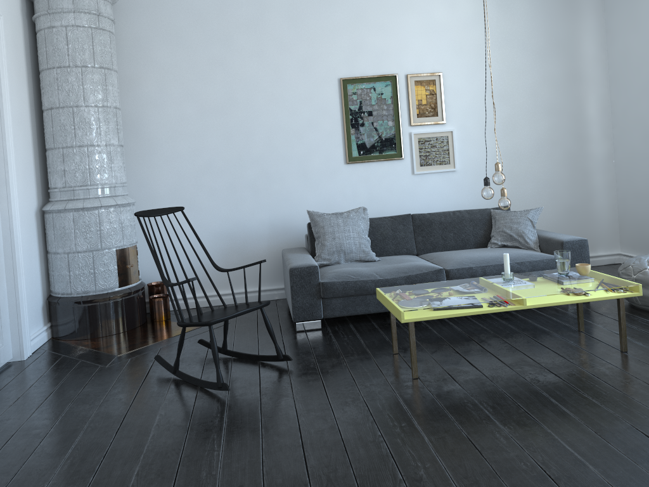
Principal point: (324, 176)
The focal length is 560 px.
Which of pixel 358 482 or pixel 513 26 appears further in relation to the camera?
pixel 513 26

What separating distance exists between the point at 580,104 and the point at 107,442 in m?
5.08

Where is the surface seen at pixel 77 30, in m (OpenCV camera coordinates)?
(-1.95, -1.16, 4.40)

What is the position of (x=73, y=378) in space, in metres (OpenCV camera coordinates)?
(-1.56, 1.26, 3.47)

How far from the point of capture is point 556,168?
5581 millimetres

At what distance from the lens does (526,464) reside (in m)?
2.13

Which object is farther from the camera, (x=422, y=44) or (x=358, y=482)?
(x=422, y=44)

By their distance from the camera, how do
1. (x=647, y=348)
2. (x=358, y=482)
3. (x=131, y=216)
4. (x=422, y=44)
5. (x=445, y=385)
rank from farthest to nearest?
1. (x=422, y=44)
2. (x=131, y=216)
3. (x=647, y=348)
4. (x=445, y=385)
5. (x=358, y=482)

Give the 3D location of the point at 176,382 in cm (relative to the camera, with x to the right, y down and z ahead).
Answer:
(-87, 121, 328)

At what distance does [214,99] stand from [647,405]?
4.00 meters

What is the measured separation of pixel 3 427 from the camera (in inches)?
111

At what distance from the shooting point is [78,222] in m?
4.35

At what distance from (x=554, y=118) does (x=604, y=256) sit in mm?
1489

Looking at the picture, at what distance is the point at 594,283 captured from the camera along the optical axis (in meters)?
10.2

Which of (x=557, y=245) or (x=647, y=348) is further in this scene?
(x=557, y=245)

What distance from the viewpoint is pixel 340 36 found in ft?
17.4

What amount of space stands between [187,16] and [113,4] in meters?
0.63

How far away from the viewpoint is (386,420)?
2.59 metres

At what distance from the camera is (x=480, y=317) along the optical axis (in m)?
4.13

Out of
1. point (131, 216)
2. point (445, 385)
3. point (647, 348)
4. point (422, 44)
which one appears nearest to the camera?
point (445, 385)

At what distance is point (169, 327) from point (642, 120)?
4.62 m

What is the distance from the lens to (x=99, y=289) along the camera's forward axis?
4.39m

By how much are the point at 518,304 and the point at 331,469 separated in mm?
1442
